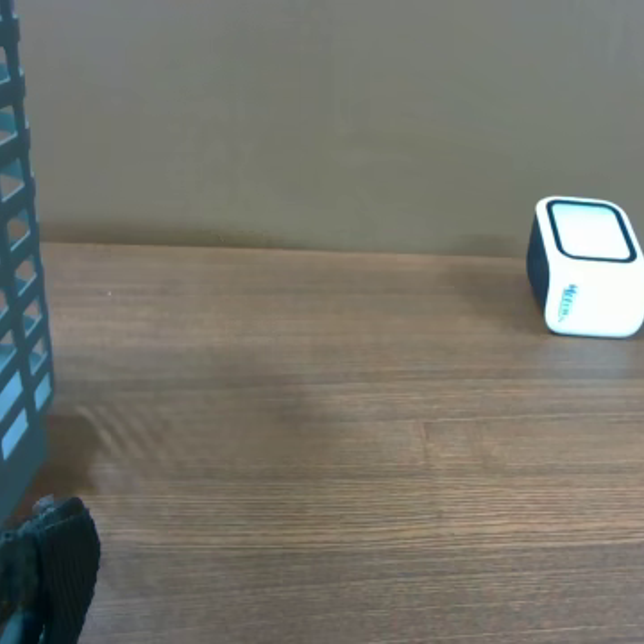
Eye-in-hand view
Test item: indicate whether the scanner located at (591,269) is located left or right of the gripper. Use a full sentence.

The scanner located at (591,269) is positioned to the gripper's right.

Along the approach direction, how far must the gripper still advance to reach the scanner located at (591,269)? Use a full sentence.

In the gripper's forward direction, the gap from the tips to the scanner located at (591,269) measures 385 mm.

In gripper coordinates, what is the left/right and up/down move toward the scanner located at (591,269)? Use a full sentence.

To line the gripper up with the scanner located at (591,269) in its own frame, it should move 161 mm right and 101 mm down.

